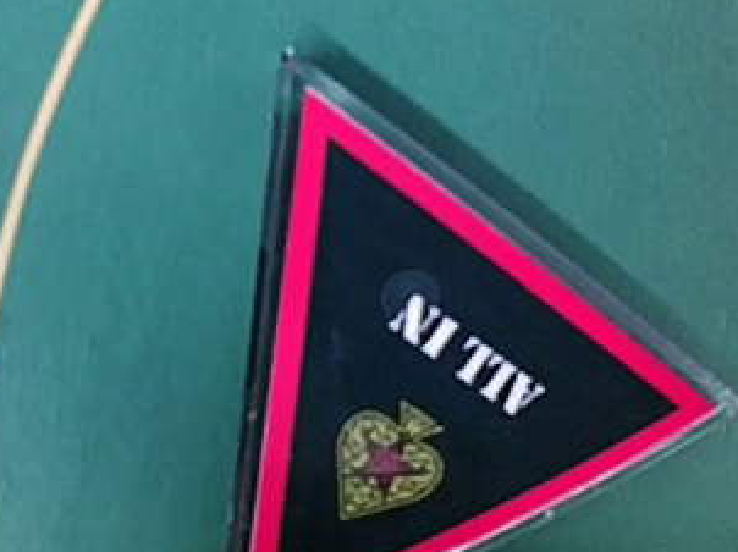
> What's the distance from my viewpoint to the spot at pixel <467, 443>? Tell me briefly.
Roughly 3.6 in.
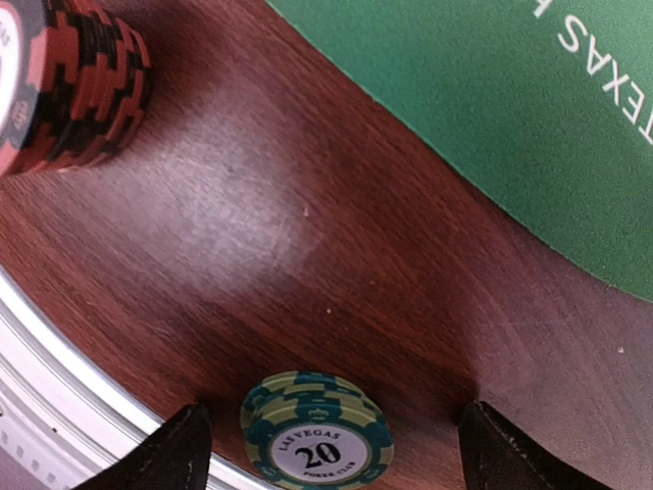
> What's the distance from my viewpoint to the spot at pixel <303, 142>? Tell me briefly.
Roughly 2.8 in.
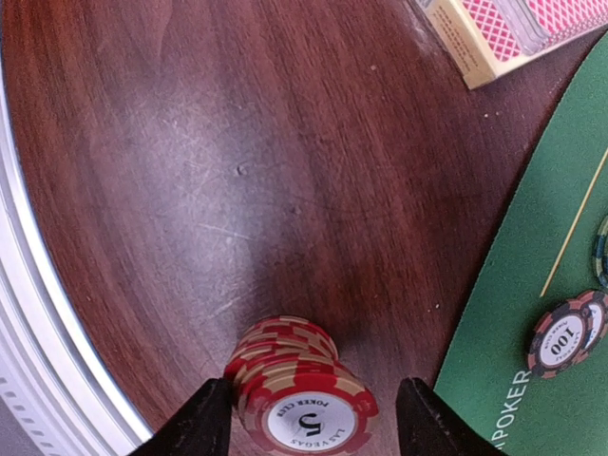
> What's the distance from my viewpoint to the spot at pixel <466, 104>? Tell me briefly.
Roughly 3.9 in.
